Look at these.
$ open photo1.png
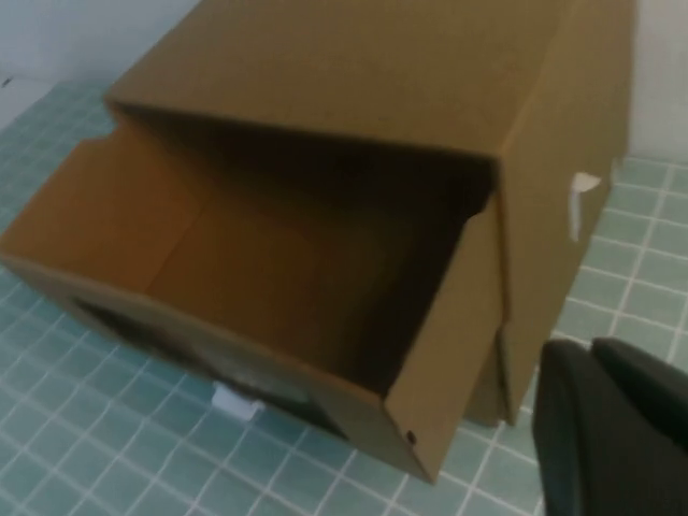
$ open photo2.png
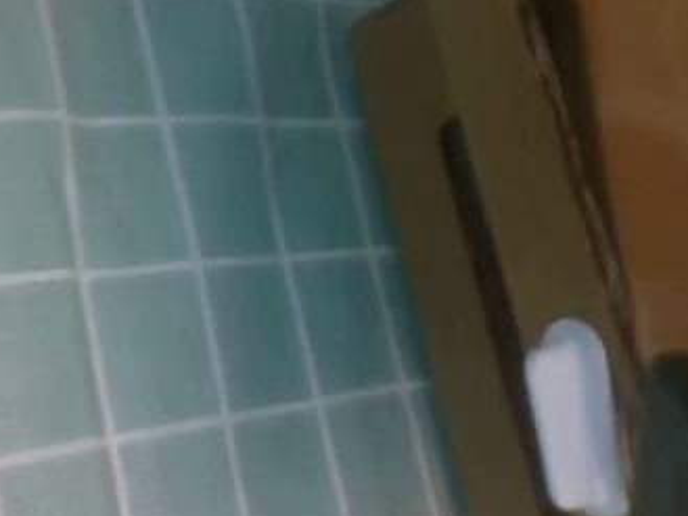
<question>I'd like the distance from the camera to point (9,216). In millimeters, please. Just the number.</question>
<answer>364</answer>
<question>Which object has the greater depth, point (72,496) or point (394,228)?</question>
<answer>point (394,228)</answer>
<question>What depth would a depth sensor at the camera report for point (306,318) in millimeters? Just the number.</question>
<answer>431</answer>
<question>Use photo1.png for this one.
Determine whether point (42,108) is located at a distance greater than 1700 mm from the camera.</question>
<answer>no</answer>
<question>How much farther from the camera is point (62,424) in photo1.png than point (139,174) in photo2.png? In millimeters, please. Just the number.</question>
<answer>162</answer>
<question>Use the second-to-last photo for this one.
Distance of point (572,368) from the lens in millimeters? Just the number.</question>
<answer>102</answer>
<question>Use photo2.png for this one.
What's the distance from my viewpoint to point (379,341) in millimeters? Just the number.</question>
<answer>452</answer>
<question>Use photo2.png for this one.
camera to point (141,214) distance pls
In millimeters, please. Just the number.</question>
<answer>397</answer>
